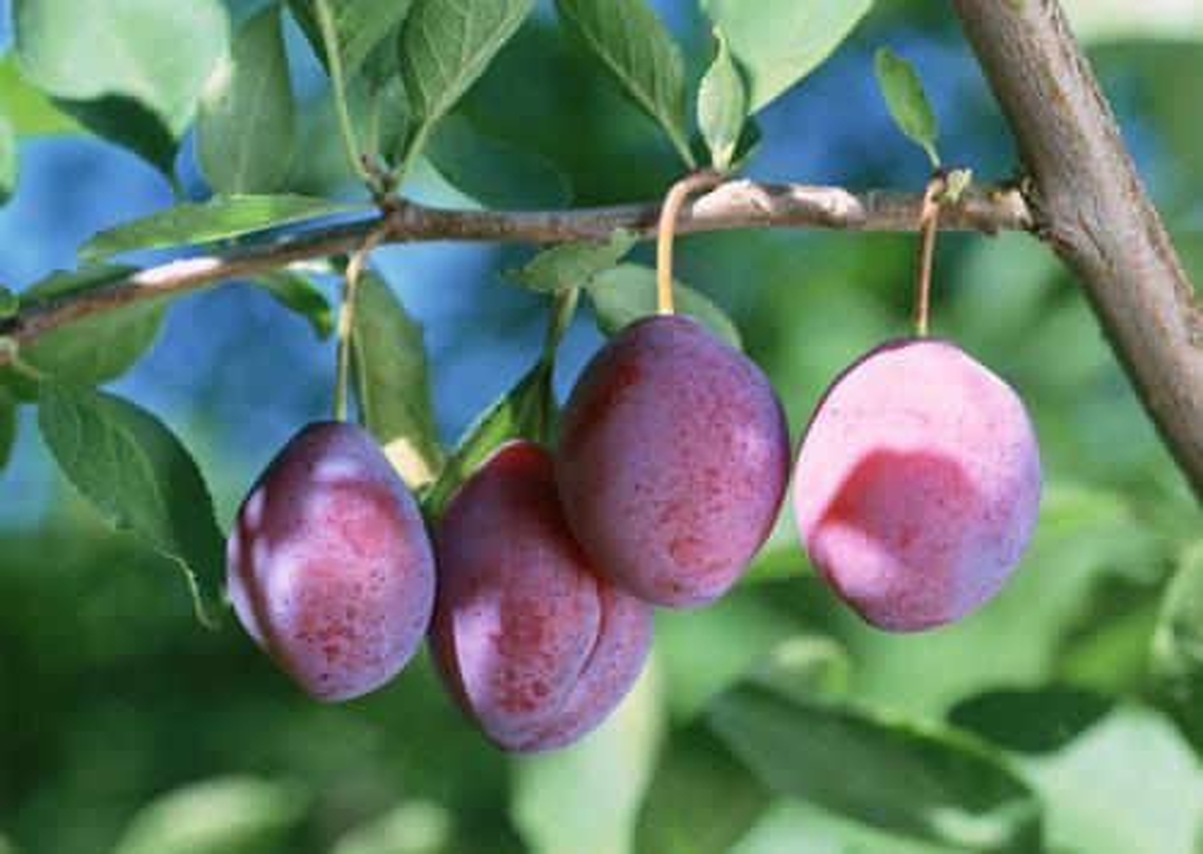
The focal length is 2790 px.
Q1. Distance of the surface at 492,609 from camera < 25 centimeters?
[A] Yes
[B] No
A1. B

Q2. Distance of the plum cluster from camera < 90 centimeters?
[A] No
[B] Yes
A2. B

Q3. Distance of the dark purple plum near 528,609 from camera < 30 centimeters?
[A] Yes
[B] No
A3. B

Q4. Distance of the green leaf near 208,222 from camera < 30 centimeters?
[A] No
[B] Yes
A4. A

Q5. Distance of the plum stem near 350,318 from camera < 20 centimeters?
[A] No
[B] Yes
A5. A

Q6. Distance of the surface at 614,525 from camera < 23 centimeters?
[A] Yes
[B] No
A6. B

Q7. How far away from the viewer does the surface at 131,236 sit?
[A] 29.2 centimeters
[B] 43.7 centimeters
A7. B

Q8. Now find how far the plum cluster near 633,525 is from the dark purple plum near 528,609.
[A] 0.7 centimeters
[B] 3.1 centimeters
[C] 6.7 centimeters
[D] 1.5 centimeters
A8. B

